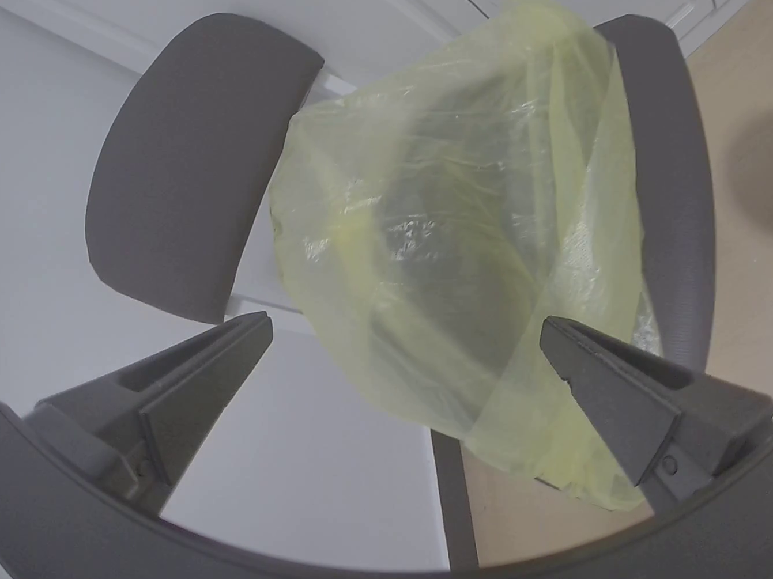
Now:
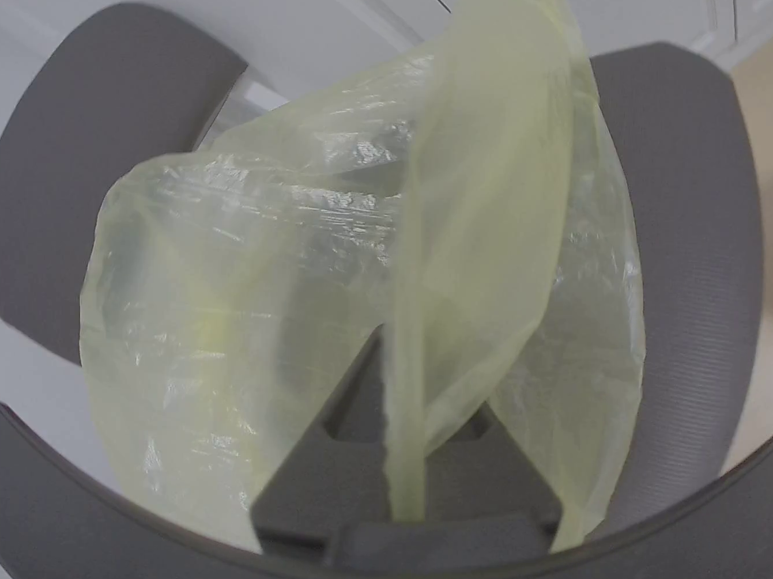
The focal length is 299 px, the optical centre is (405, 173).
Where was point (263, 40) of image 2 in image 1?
[335, 40]
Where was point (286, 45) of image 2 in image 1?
[354, 43]
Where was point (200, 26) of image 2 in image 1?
[283, 32]
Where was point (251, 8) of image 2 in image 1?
[326, 16]
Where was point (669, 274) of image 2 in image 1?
[641, 135]
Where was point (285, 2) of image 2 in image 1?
[354, 10]
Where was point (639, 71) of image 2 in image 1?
[611, 34]
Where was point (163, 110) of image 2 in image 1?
[268, 95]
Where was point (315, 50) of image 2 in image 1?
[376, 46]
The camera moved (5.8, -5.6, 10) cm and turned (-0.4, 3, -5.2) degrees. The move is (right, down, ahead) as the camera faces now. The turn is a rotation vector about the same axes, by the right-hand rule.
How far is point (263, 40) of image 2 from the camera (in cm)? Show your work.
Same point in image 1: (335, 40)
Lens distortion: too large to triangulate
Estimated depth ≈ 31.1 cm
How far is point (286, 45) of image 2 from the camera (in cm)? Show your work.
Same point in image 1: (354, 43)
Lens distortion: too large to triangulate
Estimated depth ≈ 32.1 cm
